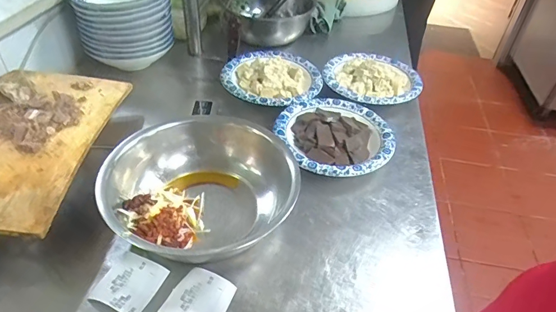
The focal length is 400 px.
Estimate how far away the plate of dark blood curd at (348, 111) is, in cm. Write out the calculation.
Edge pixels: (273, 125), (394, 149)
Actual size ≈ 23.2 cm
Size in the image = √((394 - 273)² + (149 - 125)²) = 123 px
Depth = focal length × actual size / size in the image = 400 × 23.2 / 123 = 75.4 cm
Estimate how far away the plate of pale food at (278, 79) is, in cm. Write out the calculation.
Edge pixels: (220, 79), (322, 79)
Actual size ≈ 22.3 cm
Size in the image = 322 - 220 = 102 px
Depth = focal length × actual size / size in the image = 400 × 22.3 / 102 = 87.5 cm
